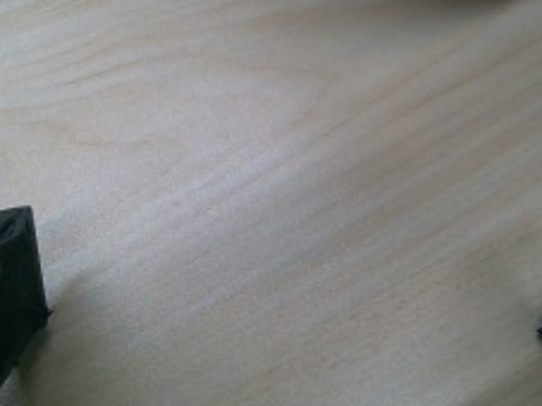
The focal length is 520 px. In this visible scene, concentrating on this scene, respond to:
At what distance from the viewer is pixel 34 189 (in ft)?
0.349

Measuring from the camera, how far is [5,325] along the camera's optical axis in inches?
2.85

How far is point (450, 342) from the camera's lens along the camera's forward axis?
0.316 feet

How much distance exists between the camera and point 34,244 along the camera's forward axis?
81 millimetres

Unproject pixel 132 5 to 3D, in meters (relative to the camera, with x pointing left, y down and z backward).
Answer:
(0.035, -0.050, -0.130)

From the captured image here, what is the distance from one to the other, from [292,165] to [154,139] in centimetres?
3.1

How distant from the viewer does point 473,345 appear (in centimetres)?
9.6

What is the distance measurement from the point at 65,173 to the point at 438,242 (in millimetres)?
78

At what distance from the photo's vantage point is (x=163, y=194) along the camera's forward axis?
0.107 metres

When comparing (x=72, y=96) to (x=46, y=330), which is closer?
(x=46, y=330)

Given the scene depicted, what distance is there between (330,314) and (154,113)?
58 millimetres

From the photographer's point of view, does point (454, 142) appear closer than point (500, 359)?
No

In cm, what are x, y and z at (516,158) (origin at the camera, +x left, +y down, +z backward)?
(-5.3, -1.0, -11.4)

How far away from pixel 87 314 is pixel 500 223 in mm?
84

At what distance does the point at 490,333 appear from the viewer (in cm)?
9.8

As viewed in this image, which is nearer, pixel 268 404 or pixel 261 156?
pixel 268 404

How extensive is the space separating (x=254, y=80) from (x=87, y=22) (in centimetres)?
4.5

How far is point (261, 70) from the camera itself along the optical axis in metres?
0.122

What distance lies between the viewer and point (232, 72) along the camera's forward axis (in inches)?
4.79

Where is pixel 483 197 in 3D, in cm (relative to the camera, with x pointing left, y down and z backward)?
(-4.4, -0.1, -11.0)

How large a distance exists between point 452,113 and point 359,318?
2.09 inches
